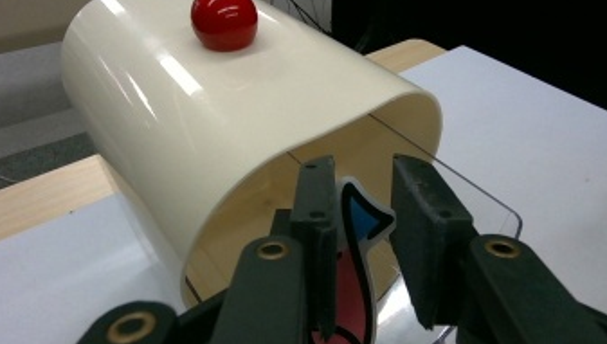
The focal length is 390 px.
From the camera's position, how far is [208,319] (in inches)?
2.68

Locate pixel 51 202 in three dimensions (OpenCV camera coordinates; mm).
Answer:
(-250, 30, 406)

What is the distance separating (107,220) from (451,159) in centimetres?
35.2

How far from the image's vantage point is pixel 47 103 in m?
1.551

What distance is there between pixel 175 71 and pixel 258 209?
0.700 ft

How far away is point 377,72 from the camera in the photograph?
0.147 metres

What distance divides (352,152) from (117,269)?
0.223 metres

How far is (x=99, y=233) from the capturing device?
0.356 m

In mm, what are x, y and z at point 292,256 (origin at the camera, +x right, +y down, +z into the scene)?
(-2, 15, 68)

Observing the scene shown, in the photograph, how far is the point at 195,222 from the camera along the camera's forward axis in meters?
0.113

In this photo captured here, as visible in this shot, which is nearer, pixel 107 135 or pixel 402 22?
pixel 107 135

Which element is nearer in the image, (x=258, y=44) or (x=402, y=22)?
(x=258, y=44)

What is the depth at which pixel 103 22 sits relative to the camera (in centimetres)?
18.4

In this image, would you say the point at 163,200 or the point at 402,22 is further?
the point at 402,22

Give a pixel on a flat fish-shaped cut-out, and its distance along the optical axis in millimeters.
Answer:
(346, 290), 87 millimeters

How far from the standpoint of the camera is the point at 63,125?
1.462 metres

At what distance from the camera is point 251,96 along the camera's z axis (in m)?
0.134

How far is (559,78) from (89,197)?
99.6cm
